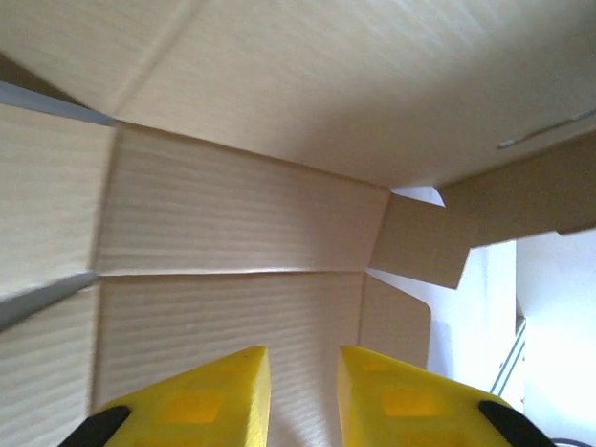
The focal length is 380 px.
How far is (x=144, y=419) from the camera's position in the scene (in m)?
0.060

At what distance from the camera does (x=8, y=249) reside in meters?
0.098

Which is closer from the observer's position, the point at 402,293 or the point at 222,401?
the point at 222,401

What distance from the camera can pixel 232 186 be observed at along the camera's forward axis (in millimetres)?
153

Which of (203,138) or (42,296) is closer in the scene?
(42,296)

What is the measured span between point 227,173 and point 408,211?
0.452 ft

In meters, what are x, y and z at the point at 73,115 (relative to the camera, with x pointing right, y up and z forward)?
(-0.065, 0.031, 0.108)

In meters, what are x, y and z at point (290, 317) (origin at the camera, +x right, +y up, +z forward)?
(-0.004, -0.046, 0.183)

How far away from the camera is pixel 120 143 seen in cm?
11.8

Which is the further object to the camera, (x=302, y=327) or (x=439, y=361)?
(x=439, y=361)

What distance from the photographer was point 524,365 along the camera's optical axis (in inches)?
24.64

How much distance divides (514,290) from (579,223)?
1.181 feet

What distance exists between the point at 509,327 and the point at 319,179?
0.468 meters

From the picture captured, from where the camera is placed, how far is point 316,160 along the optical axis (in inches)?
7.15

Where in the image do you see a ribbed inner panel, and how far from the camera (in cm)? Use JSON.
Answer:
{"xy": [230, 226], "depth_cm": 15.3}

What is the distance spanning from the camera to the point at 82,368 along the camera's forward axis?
0.114 meters

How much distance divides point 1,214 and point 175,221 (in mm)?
50

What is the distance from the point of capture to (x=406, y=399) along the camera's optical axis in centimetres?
7.1
